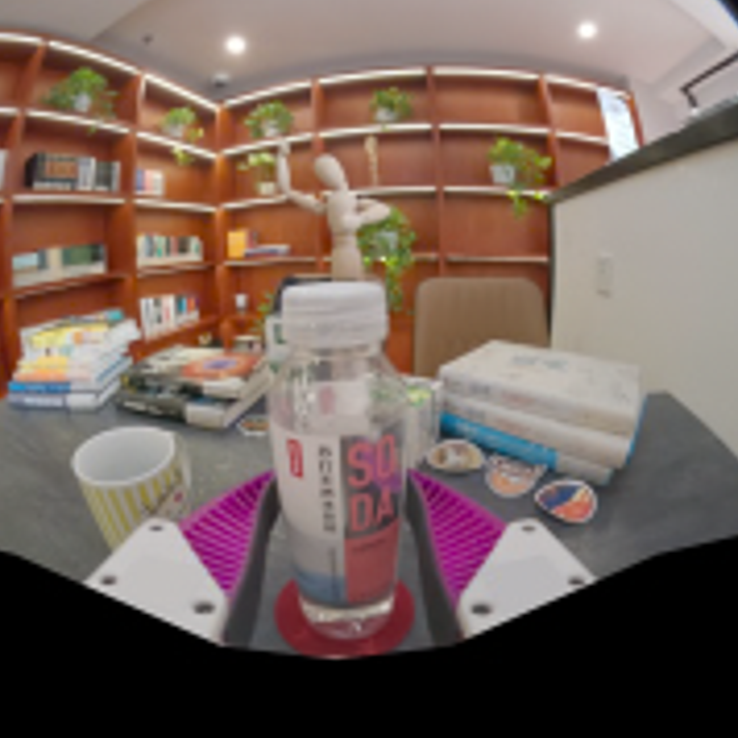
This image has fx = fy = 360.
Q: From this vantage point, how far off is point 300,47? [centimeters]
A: ~157.4 centimeters.
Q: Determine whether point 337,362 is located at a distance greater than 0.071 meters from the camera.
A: Yes.
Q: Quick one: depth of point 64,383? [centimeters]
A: ~44.6 centimeters.
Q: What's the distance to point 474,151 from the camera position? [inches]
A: ~78.7 inches.
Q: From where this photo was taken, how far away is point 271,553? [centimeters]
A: ~24.6 centimeters.
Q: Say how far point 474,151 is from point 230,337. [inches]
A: ~88.8 inches.
